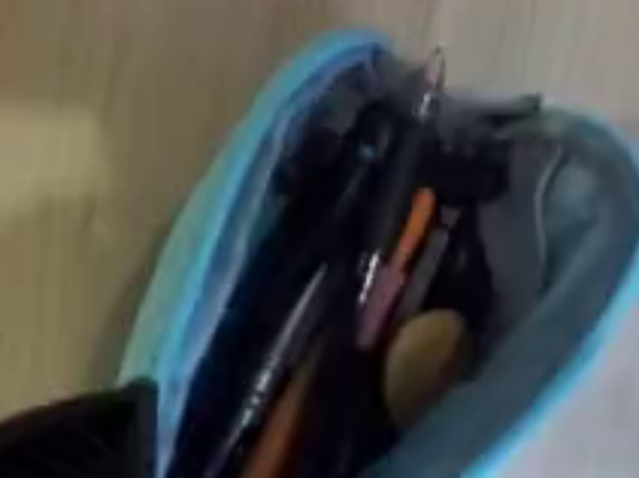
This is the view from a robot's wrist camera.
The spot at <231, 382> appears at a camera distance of 30.4 centimetres.
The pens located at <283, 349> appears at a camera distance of 30.7 centimetres.
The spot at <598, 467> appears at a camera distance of 36.1 centimetres.
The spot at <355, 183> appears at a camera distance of 30.7 centimetres.
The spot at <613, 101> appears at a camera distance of 36.4 centimetres.
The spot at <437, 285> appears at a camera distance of 32.1 centimetres.
